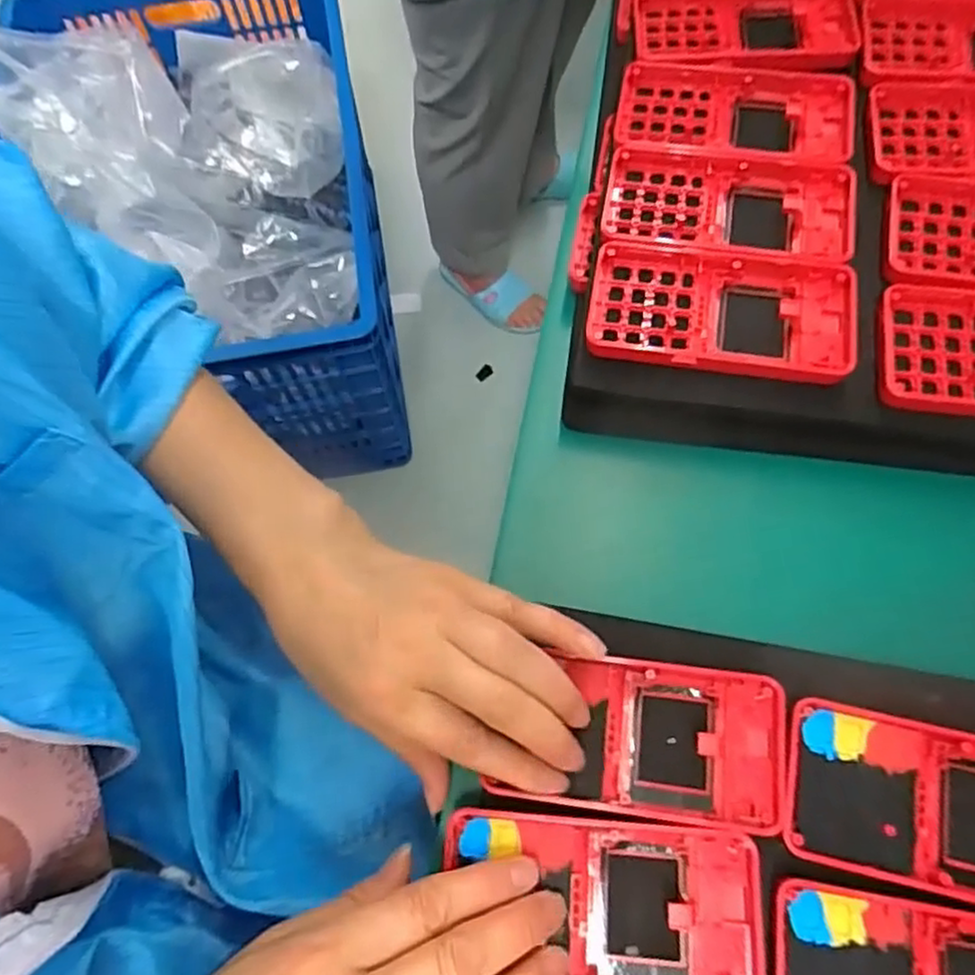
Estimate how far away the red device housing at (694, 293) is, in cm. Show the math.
Edge pixels: (589, 299), (858, 327)
Real size ≈ 13.1 cm
Apparent size = √((858 − 589)² + (327 − 299)²) = 270 px
Focal length ≈ 700 px
Depth = focal length × real size ÷ apparent size = 700 × 13.1 ÷ 270 = 34.0 cm
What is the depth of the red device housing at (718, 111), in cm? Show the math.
Edge pixels: (617, 105), (855, 120)
Real size ≈ 13.1 cm
Apparent size = √((855 − 617)² + (120 − 105)²) = 238 px
Depth = focal length × real size ÷ apparent size = 700 × 13.1 ÷ 238 = 38.5 cm
